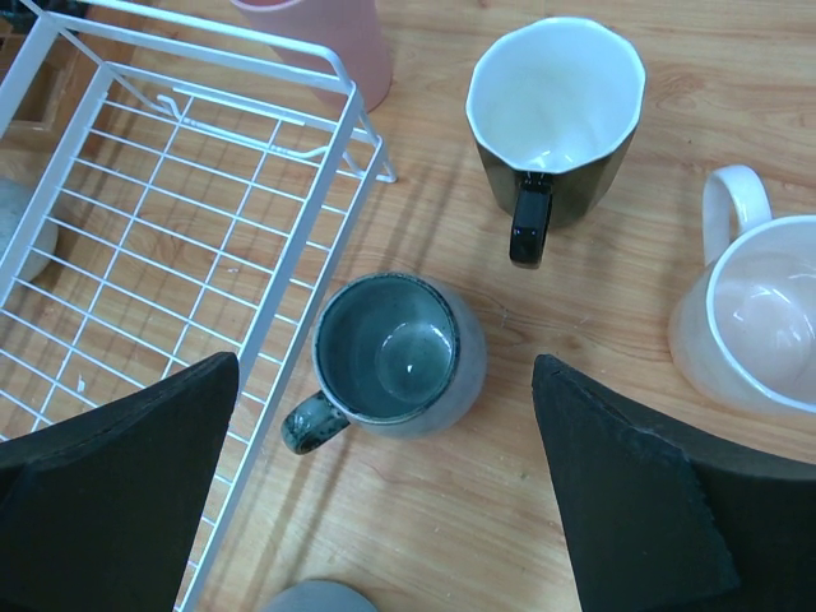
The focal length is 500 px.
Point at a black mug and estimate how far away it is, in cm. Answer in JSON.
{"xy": [555, 115], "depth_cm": 30.3}
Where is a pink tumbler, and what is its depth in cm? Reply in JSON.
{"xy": [325, 31], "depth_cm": 29.7}
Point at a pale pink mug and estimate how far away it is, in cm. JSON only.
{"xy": [765, 320], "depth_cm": 29.0}
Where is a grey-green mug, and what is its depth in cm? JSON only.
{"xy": [398, 351], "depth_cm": 33.9}
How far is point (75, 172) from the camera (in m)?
0.458
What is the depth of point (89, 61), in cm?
45.5
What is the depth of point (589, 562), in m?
0.105
